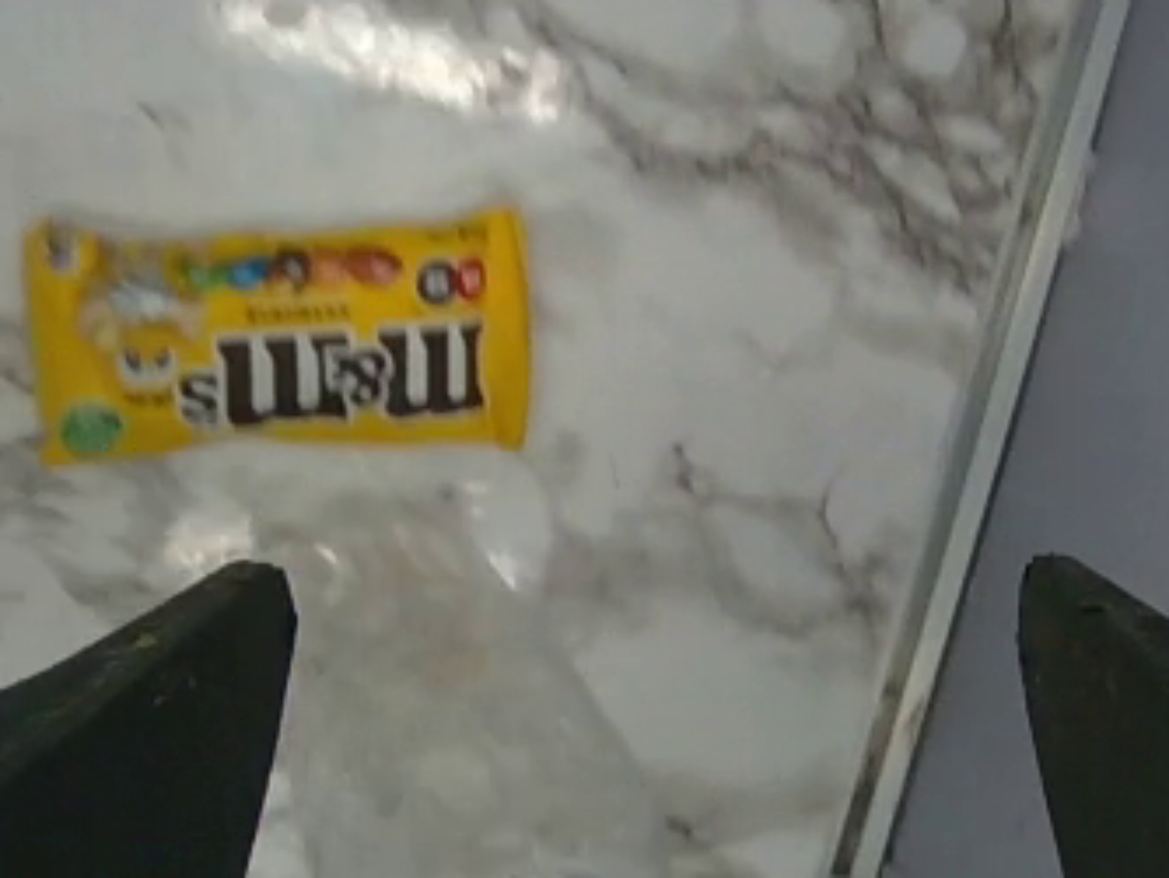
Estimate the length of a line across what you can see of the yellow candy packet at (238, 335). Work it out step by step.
Actual size: about 12.3 cm
Edges: (32, 343), (525, 324)
Size in the image = sqrt((525 - 32)^2 + (343 - 324)^2) = 493 px
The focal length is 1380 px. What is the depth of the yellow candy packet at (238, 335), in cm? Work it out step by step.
Depth = focal length * actual size / size in the image = 1380 * 12.3 / 493 = 34.4 cm
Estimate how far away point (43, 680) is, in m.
0.106
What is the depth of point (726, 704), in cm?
43.6
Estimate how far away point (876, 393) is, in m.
0.433
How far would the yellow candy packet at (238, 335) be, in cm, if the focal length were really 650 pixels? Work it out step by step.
Depth = focal length * actual size / size in the image = 650 * 12.3 / 493 = 16.2 cm
